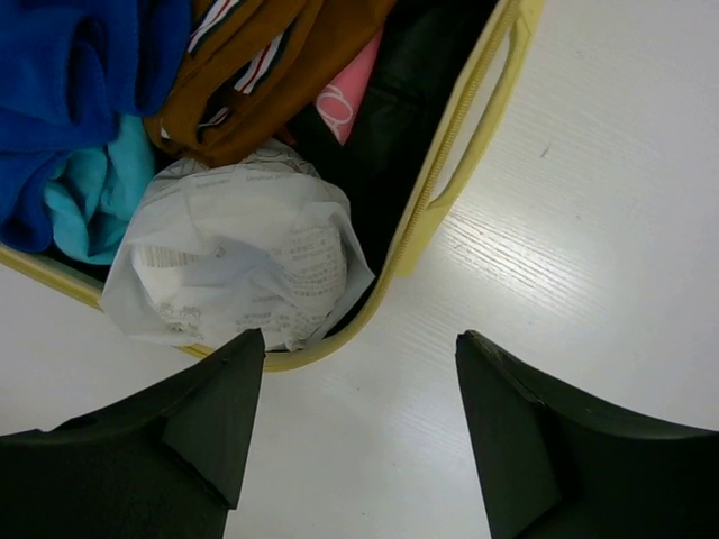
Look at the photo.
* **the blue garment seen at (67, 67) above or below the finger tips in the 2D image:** Above
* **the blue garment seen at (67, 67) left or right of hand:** Left
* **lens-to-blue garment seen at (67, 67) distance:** 23 cm
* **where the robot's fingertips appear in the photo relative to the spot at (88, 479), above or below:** Above
